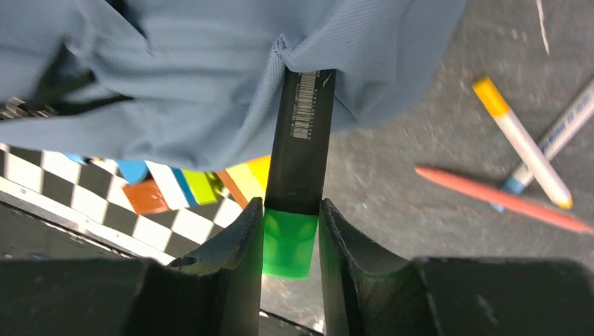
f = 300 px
Depth estimate for the surface at [338, 124], please. (in centimetres) Just the number.
Answer: 19
Is the surface at [431, 110] more than 40 centimeters from where the picture was taken? Return a boolean.
Answer: False
Is the surface at [570, 76] nearer to the camera than the surface at [390, 241], or the other way round?
Answer: surface at [570, 76]
Identify whichever of the surface at [561, 144] and the surface at [506, 306] lies farther from the camera.
Answer: surface at [561, 144]
